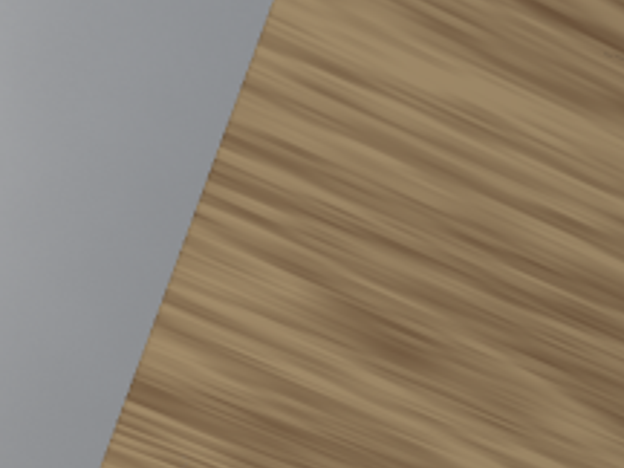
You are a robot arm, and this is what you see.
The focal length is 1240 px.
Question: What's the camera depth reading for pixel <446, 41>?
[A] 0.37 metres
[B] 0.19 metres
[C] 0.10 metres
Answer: B

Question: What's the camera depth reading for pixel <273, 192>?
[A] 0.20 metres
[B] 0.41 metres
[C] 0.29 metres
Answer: A

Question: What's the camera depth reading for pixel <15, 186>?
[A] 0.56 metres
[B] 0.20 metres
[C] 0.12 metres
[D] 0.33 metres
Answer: B

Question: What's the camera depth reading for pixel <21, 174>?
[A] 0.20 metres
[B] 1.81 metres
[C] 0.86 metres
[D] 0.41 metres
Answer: A

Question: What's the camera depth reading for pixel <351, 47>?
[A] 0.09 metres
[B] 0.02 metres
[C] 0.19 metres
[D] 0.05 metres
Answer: C

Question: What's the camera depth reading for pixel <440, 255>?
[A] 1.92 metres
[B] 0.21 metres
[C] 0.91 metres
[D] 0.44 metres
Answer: B

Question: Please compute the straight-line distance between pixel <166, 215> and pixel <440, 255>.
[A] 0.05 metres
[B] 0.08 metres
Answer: A

